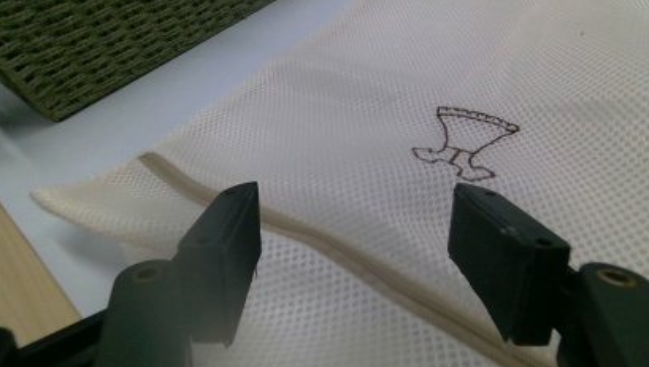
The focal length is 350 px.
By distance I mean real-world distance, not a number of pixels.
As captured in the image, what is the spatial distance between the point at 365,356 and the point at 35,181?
0.277 m

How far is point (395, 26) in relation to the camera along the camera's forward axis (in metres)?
0.331

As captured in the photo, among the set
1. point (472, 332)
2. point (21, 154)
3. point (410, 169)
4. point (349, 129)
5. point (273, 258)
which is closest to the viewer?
point (472, 332)

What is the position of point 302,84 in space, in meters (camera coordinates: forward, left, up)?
(0.284, 0.018, 0.081)

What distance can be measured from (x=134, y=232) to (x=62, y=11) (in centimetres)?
24.1

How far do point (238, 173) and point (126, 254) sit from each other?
0.079m

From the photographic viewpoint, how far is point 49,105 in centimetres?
30.9

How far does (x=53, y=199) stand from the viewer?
19.8 centimetres

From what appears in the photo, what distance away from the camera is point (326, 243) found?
0.170 meters

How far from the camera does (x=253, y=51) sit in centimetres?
34.7

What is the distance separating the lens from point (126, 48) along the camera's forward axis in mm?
342

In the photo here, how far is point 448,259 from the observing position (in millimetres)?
153

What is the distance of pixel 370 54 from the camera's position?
0.301 m

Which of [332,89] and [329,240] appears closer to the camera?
[329,240]

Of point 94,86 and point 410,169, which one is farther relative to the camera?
point 94,86

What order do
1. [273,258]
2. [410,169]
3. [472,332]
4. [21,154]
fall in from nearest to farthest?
[472,332] → [273,258] → [410,169] → [21,154]

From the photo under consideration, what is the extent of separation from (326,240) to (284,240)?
0.020m

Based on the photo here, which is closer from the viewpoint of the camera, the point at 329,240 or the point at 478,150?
the point at 329,240

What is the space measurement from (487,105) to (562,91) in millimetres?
49

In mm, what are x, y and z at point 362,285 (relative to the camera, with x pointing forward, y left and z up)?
(155, -17, -46)

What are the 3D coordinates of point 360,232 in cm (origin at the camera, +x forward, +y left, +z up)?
(17.0, -1.8, -2.4)

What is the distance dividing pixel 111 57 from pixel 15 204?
163mm

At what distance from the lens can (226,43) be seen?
0.372 meters
